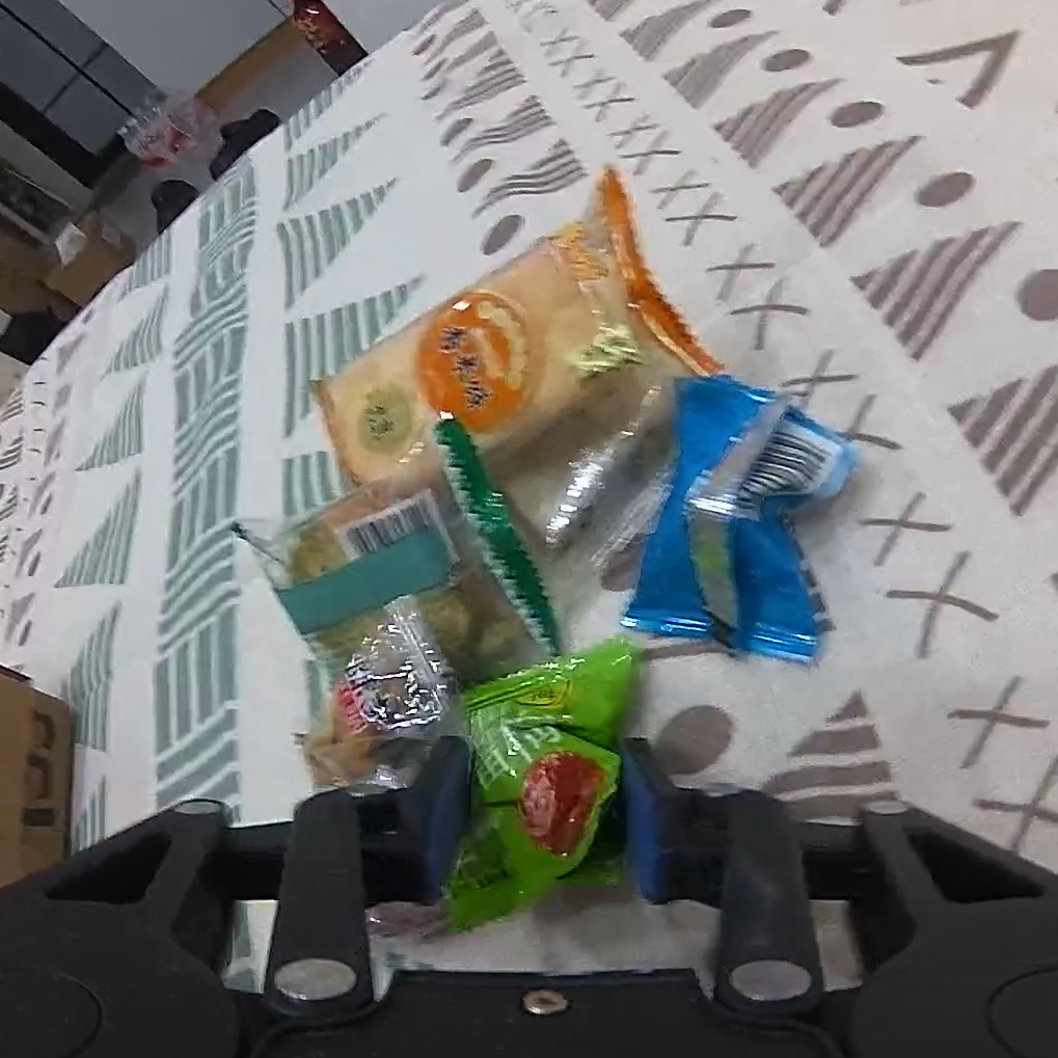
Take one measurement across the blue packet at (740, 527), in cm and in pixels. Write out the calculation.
Physical span ≈ 5.4 cm
Opposite edges: (718, 640), (769, 390)
Span in pixels = √((769 − 718)² + (640 − 390)²) = 255 px
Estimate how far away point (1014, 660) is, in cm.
12.7
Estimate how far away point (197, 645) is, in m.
0.26
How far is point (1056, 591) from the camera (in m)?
0.13
